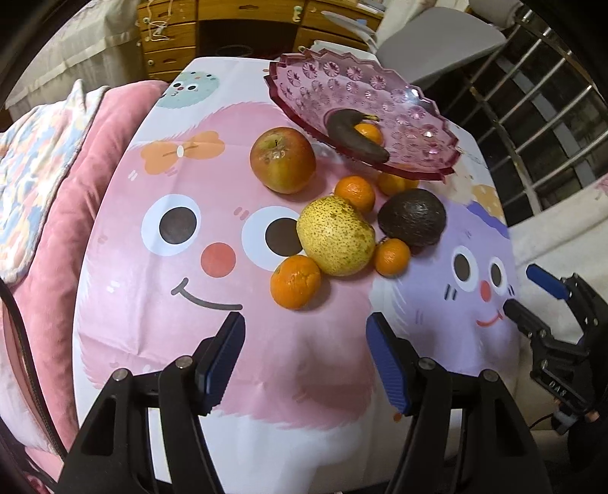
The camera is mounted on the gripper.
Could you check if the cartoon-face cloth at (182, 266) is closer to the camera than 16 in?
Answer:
yes
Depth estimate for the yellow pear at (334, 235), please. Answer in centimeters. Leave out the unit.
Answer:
18.1
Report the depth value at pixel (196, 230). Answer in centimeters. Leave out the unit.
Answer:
21.4
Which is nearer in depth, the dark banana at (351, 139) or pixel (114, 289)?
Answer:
pixel (114, 289)
